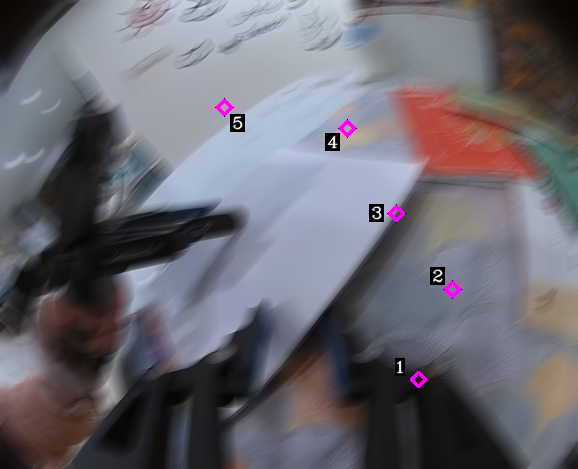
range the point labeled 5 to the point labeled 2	152cm.
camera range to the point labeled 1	6cm.
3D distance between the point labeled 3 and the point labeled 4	15cm.
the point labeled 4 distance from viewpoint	22cm.
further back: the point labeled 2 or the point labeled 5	The point labeled 5.
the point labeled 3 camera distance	13cm.
